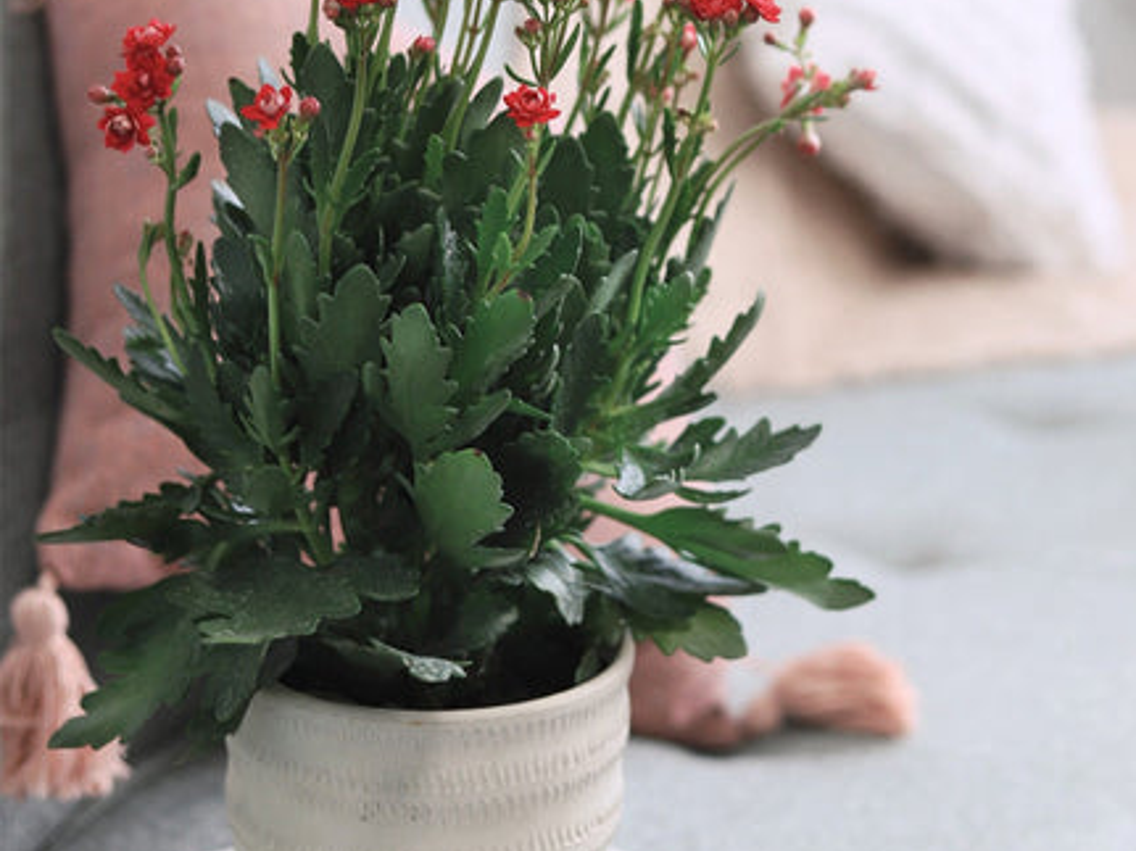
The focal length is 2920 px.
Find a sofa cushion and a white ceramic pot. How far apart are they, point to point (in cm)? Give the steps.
Sofa cushion: at (923, 1), depth: about 210.3 cm
White ceramic pot: at (425, 823), depth: about 94.4 cm
Offset across the image: about 44.5 cm
Depth offset = 210.3 - 94.4 = 115.9 cm
Straight-line distance = sqrt(offset across the image^2 + depth offset^2) = sqrt(44.5^2 + 115.9^2) = 124.1 cm
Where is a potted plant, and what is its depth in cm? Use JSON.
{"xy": [446, 401], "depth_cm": 92.4}
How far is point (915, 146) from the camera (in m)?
2.033
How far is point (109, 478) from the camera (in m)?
1.254
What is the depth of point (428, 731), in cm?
93.9
